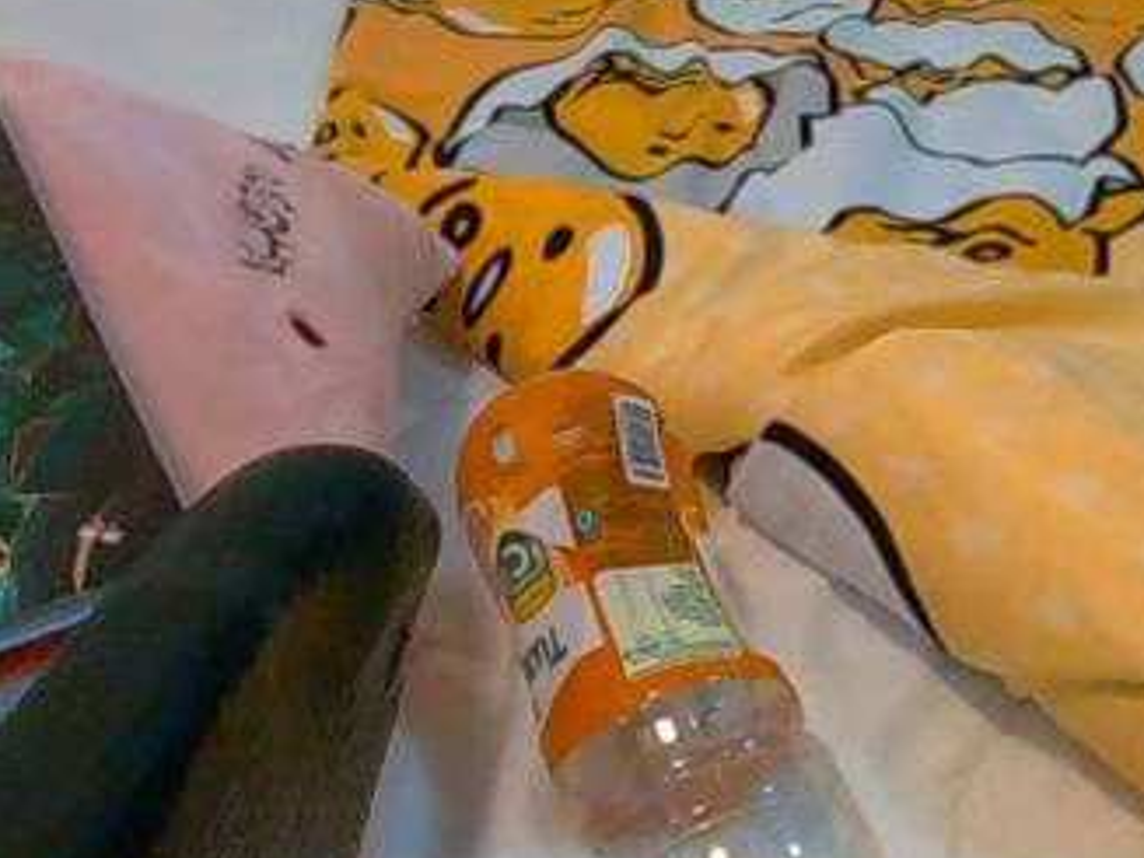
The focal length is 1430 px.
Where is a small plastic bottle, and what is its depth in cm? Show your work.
Pixel: (673, 772)
Opposite edges: (587, 840), (819, 743)
Span in the image = √((819 - 587)² + (840 - 743)²) = 251 px
Real span ≈ 5.2 cm
Distance = focal length × real span / span in the image = 1430 × 5.2 / 251 = 29.6 cm
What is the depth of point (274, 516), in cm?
8.6
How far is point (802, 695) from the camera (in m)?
0.338
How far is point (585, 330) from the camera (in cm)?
44.2
